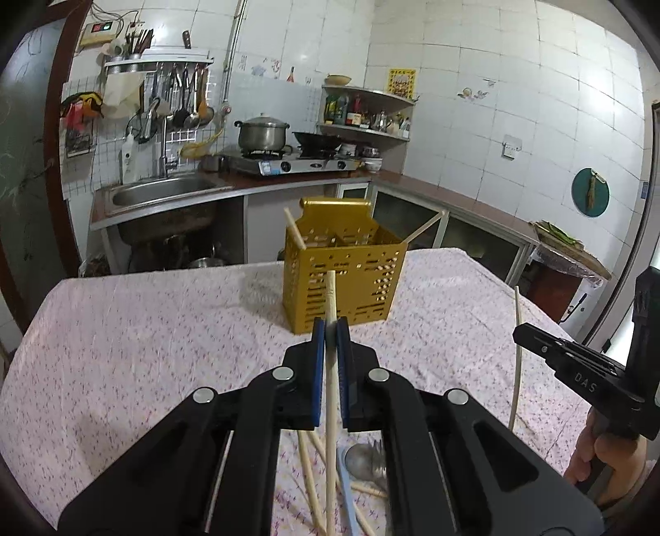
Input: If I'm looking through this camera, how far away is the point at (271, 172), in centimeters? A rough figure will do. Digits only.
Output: 106
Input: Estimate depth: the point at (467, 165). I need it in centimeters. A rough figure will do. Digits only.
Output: 161
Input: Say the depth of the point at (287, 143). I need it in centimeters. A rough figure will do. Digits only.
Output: 164
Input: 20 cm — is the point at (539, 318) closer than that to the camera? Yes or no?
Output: no
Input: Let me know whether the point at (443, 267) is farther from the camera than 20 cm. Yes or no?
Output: yes
